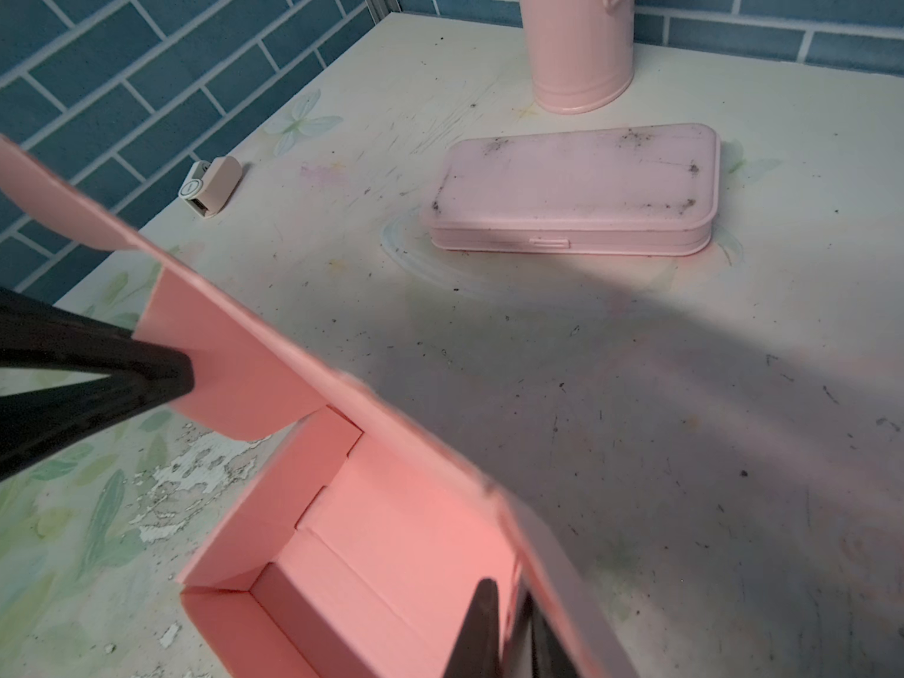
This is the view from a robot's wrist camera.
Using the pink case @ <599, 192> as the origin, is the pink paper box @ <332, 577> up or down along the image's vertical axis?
Down

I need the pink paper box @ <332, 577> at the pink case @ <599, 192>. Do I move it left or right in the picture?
Right

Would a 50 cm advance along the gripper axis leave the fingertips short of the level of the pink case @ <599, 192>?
No

